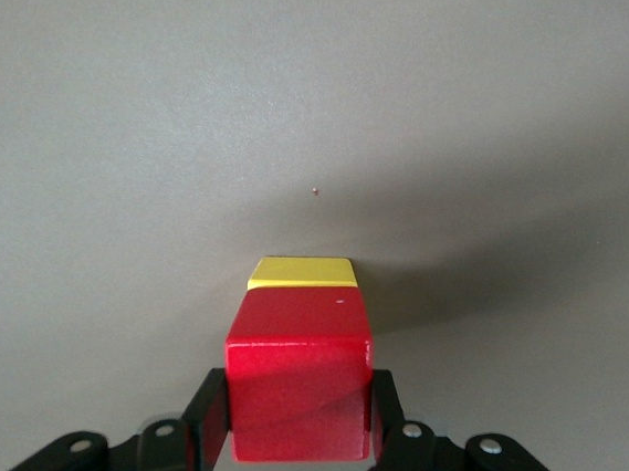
the spot at (234,246) camera range - 0.24m.
distance camera to the spot at (364,7) - 0.21m.
more distant: the spot at (182,363) or the spot at (377,449) - The spot at (182,363).
the spot at (86,55) distance from viewpoint - 0.22m.
depth of the spot at (573,155) - 0.23m.
the spot at (275,37) camera range - 0.22m.
distance between the spot at (234,246) and the spot at (364,7) - 0.14m.
distance the spot at (182,363) to the spot at (86,55) - 0.17m.
